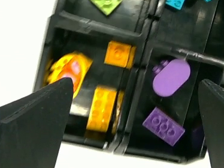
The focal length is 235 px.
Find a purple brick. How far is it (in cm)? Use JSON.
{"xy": [162, 125], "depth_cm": 36.8}
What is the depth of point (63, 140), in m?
0.329
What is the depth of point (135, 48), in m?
0.295
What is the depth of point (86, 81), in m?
0.365
